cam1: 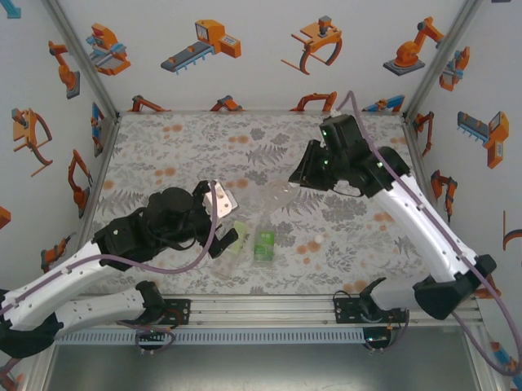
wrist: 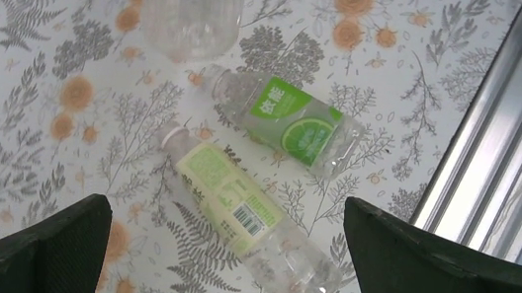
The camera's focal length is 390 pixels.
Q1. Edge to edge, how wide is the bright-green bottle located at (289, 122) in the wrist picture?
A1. 59 millimeters

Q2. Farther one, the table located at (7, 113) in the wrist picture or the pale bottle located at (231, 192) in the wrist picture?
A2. the table

